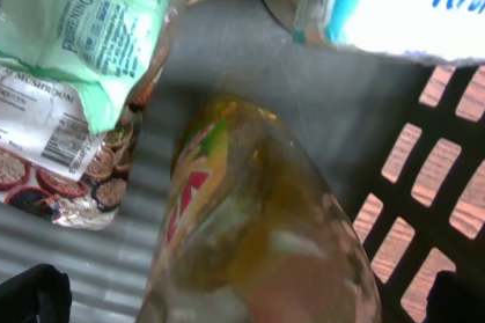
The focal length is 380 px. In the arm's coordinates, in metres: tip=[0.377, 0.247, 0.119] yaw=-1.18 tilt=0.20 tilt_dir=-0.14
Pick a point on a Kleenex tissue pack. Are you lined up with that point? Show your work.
Kleenex tissue pack: pixel (433, 2)
Going straight down, the gripper lands at: (224, 167)
Error right in the image ≈ 0.032 m
Error up in the image ≈ 0.066 m
Image right, in the arm's axes = (cos(yaw), sin(yaw)) = (cos(-1.18), sin(-1.18)) = (0.381, -0.925)
Image up, in the arm's axes = (-sin(yaw), cos(yaw)) = (0.925, 0.381)
Move = error right × image right + error up × image up = 0.032 × (0.381, -0.925) + 0.066 × (0.925, 0.381) = (0.073, -0.004) m
Goal = tip + move = (0.377, 0.247) + (0.073, -0.004) = (0.450, 0.243) m
Distance to move = √(0.073² + (-0.004)²) = 0.073 m
Lined up (within 0.02 m)? 0.073 ≥ 0.02, so no
